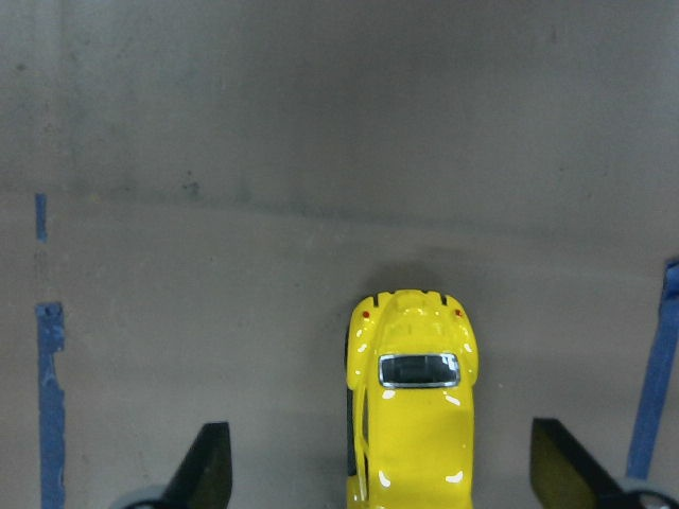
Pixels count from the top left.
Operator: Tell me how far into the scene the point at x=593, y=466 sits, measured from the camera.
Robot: about 11.7 cm
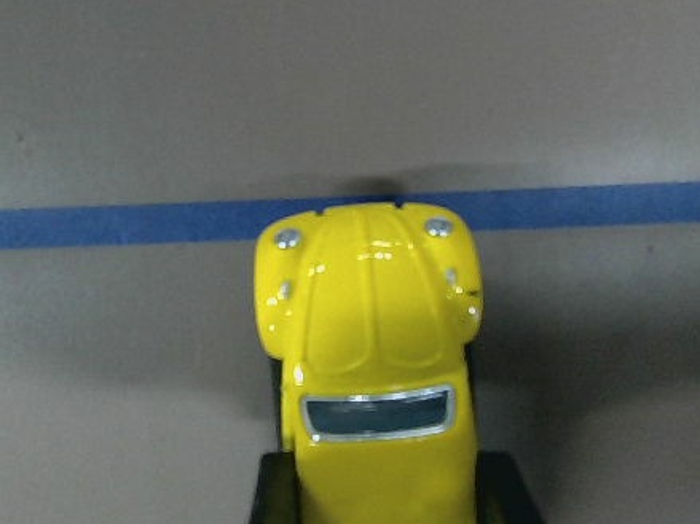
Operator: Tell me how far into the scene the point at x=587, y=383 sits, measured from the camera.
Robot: about 19.4 cm
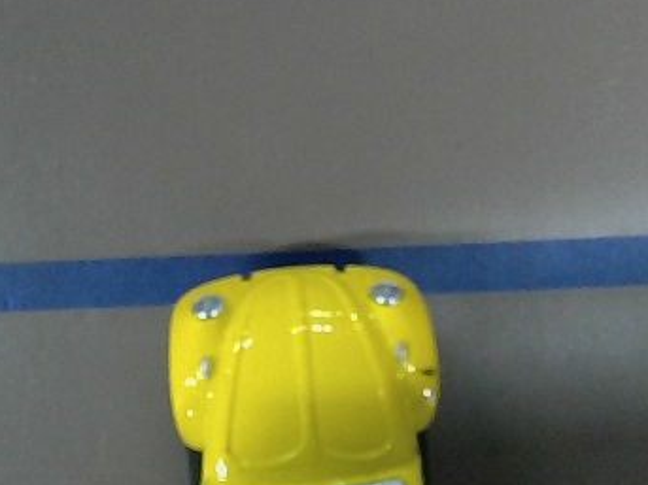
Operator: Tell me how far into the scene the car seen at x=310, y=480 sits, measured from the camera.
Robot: about 14.7 cm
